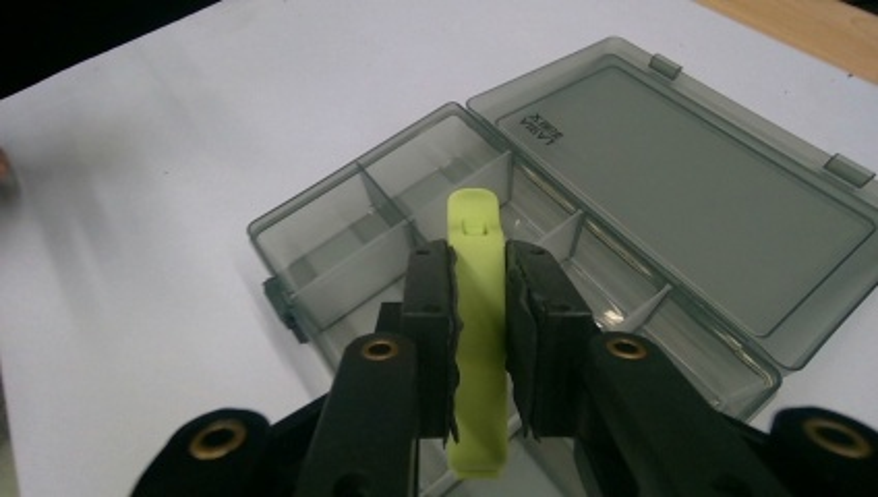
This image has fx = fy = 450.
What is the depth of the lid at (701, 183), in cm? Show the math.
True span ≈ 20.4 cm
Endpoints: (539, 70), (863, 296)
Span in pixels = √((863 - 539)² + (296 - 70)²) = 395 px
Distance from the camera = focal length · true span / span in pixels = 450 · 20.4 / 395 = 23.2 cm
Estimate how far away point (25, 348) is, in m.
0.243
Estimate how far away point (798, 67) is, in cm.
29.1
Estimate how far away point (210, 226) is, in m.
0.274
